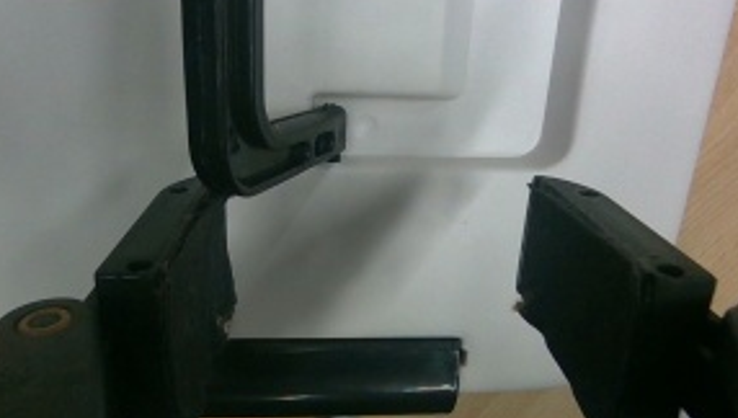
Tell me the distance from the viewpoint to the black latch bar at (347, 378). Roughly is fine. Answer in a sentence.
From the viewpoint of this photo, the black latch bar at (347, 378) is 14 centimeters away.

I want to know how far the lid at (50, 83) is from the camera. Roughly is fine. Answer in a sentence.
The lid at (50, 83) has a depth from the camera of 11 centimeters.

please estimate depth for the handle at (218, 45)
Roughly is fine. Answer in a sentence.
From where the picture was taken, the handle at (218, 45) is about 6 centimeters away.

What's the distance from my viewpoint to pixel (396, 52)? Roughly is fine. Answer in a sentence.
Pixel (396, 52) lies at roughly 12 centimeters from the camera.

